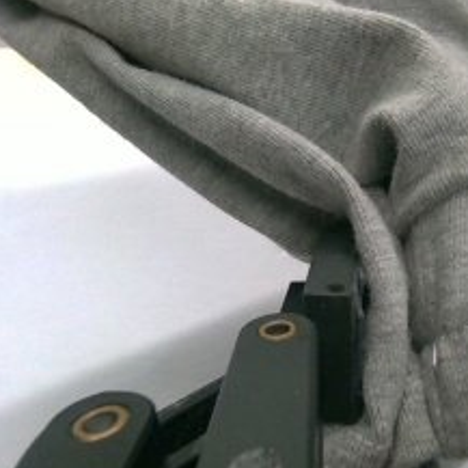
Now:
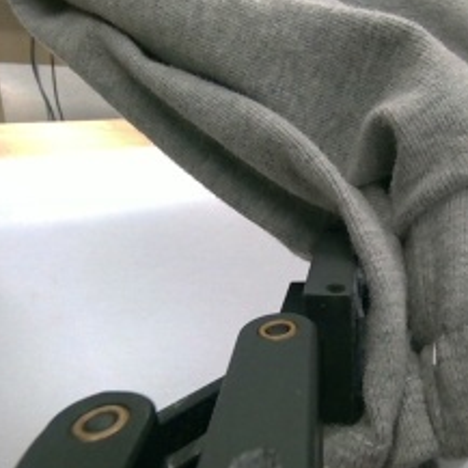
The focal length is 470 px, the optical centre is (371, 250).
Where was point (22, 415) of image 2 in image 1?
out of view
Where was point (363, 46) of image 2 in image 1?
moved
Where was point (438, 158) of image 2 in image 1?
moved
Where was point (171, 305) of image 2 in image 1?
[24, 264]
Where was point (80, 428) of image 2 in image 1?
on the gripper
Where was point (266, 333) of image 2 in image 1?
on the gripper
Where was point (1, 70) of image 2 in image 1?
out of view
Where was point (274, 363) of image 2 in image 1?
on the gripper
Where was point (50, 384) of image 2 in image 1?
out of view
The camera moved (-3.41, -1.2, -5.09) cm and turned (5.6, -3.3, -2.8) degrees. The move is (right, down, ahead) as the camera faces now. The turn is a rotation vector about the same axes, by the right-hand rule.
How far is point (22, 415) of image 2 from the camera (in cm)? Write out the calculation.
Match in image 1: out of view, so can't triangulate
Depth: about 20.9 cm
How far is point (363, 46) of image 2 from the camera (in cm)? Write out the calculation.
Match in image 1: it moved, so can't triangulate
Depth: about 9.5 cm
